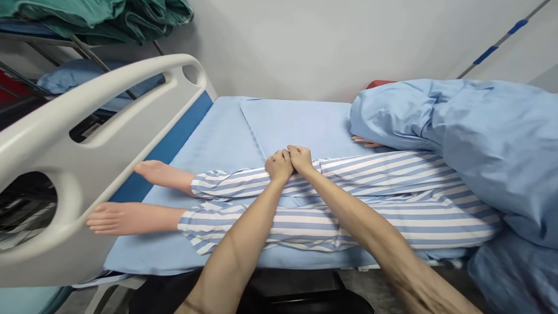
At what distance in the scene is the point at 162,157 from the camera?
0.522 m

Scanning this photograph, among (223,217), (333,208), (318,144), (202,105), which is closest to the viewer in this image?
(333,208)

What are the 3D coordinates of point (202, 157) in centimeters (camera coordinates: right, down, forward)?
(-25.6, 0.4, 56.7)

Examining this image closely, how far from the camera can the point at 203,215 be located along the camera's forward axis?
37.2cm

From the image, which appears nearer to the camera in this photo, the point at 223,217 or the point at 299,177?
the point at 223,217

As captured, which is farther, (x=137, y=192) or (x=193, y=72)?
(x=193, y=72)

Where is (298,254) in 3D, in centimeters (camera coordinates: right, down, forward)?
(4.8, 29.7, 35.8)

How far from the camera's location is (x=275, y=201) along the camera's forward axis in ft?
1.077

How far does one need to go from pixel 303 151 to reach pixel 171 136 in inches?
17.78

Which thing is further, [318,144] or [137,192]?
[318,144]

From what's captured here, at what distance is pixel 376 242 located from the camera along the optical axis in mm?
232

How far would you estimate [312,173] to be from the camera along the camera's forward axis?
358 mm

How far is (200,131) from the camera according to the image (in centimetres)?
67.7

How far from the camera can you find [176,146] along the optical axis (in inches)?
22.81

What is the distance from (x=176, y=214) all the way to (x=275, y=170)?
24.3cm

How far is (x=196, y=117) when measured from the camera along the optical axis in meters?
0.694

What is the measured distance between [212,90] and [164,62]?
12.40 inches

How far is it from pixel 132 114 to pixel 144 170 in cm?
20.7

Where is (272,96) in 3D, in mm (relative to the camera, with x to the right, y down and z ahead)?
(-40, -611, 1201)

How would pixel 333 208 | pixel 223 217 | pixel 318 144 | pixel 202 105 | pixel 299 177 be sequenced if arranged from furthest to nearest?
pixel 202 105, pixel 318 144, pixel 299 177, pixel 223 217, pixel 333 208

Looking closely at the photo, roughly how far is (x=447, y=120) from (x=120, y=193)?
81.9 cm

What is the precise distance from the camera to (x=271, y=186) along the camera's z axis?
0.347 metres

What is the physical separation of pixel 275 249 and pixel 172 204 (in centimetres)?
31.9
